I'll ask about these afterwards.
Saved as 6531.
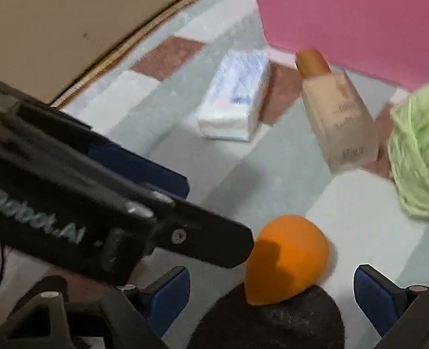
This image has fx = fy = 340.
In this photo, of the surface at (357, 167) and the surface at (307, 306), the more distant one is the surface at (357, 167).
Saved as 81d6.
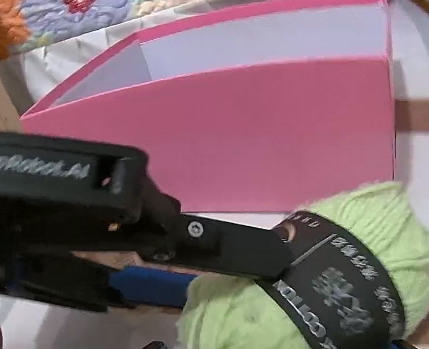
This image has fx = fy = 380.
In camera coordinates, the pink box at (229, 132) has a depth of 9.2 inches.
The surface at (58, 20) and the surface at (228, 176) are 16.0 inches apart.
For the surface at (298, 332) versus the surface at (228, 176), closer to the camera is the surface at (298, 332).
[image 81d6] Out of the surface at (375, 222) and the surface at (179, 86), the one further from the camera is the surface at (179, 86).
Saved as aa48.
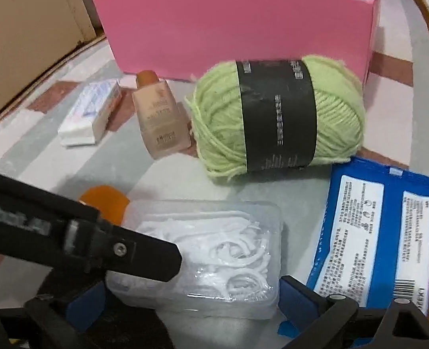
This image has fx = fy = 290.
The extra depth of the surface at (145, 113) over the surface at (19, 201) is 6.1 inches.
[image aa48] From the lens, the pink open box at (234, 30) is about 8.8 inches away.
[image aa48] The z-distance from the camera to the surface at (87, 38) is 18.7 inches.
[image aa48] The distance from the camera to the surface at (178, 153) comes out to 9.1 inches.
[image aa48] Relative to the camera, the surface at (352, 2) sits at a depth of 6.2 inches.
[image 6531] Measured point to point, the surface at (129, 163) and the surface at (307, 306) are 4.5 inches apart.
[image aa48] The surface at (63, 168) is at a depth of 9.5 inches.
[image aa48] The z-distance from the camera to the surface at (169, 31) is 10.0 inches.
